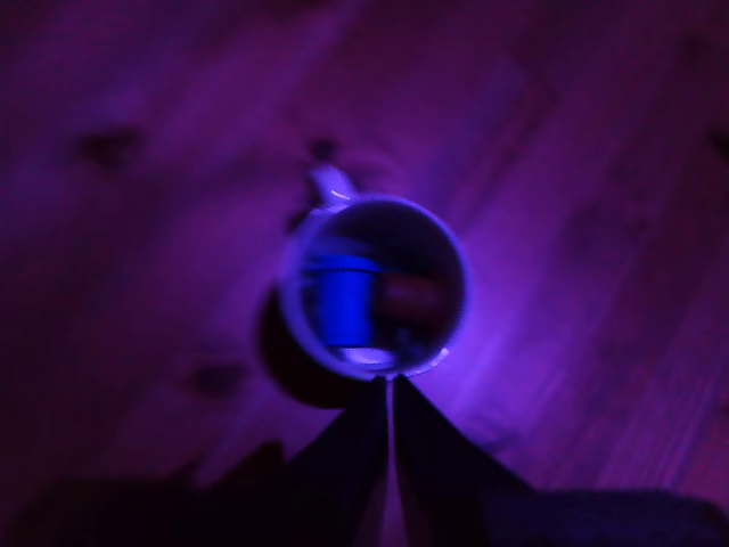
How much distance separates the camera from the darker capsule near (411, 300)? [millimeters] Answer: Approx. 234 mm.
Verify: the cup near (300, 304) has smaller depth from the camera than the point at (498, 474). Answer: No.
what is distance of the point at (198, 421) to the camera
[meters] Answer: Approx. 0.275 m.
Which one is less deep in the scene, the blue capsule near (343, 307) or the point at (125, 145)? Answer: The blue capsule near (343, 307).
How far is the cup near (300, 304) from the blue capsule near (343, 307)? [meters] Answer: Approx. 0.021 m.
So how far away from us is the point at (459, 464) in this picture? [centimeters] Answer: Approx. 8.3 cm.
